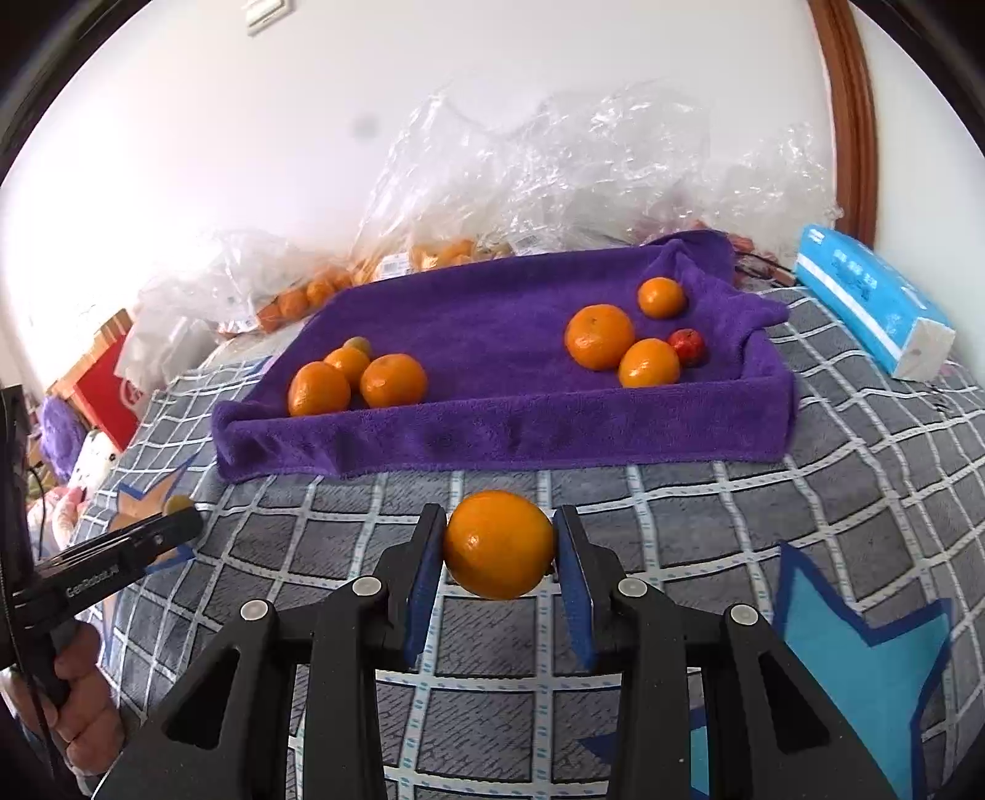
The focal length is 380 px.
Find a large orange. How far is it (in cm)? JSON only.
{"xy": [497, 537], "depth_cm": 10.1}
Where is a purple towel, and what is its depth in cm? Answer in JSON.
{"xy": [508, 401], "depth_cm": 16.7}
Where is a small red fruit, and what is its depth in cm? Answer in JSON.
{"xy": [685, 340], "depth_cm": 20.5}
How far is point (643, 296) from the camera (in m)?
0.254
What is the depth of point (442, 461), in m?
0.186
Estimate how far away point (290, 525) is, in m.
0.177
